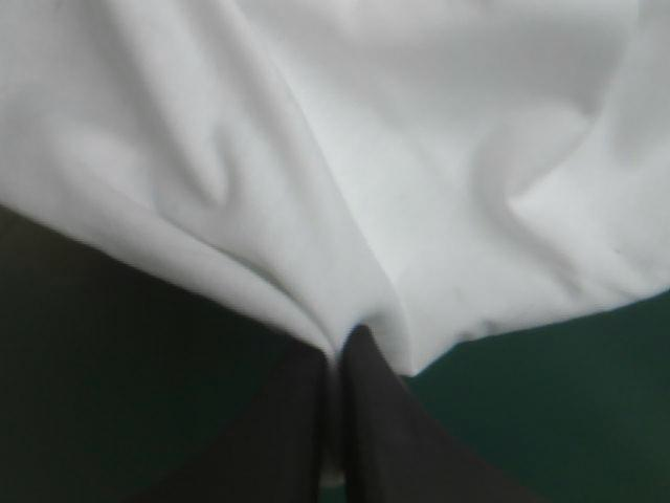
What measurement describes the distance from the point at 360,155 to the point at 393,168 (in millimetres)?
11

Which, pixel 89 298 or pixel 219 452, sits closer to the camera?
pixel 219 452

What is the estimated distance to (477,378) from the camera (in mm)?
185

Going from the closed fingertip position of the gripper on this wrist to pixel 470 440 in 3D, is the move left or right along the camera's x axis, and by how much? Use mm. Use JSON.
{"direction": "right", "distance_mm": 50}

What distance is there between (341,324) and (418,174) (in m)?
0.060

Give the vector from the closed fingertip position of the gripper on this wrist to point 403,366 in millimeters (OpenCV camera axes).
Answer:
(22, 14, 50)

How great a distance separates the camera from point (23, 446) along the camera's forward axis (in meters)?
0.165

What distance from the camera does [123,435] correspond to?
170 millimetres

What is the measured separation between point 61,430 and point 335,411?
0.351 ft

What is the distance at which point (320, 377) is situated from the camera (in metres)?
0.094

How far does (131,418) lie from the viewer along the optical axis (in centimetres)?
16.8

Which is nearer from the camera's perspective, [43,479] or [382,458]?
[382,458]

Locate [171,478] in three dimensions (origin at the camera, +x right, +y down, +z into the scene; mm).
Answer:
(-19, 30, 63)

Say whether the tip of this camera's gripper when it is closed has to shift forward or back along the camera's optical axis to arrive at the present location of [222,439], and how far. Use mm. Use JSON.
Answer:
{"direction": "back", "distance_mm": 47}

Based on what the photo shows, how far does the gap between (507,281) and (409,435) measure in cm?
10.7

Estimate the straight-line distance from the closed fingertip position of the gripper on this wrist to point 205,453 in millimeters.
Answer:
54

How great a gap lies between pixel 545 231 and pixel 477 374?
0.186 ft

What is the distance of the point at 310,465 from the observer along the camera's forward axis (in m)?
0.071

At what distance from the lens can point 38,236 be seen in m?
0.145

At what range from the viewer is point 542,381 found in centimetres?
19.0

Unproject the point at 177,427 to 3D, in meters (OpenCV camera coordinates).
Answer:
(-0.050, 0.066, 0.172)

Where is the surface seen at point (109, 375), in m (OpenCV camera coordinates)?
(-0.069, 0.047, 0.162)

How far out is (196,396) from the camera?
0.169m

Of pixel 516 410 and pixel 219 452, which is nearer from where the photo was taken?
pixel 219 452
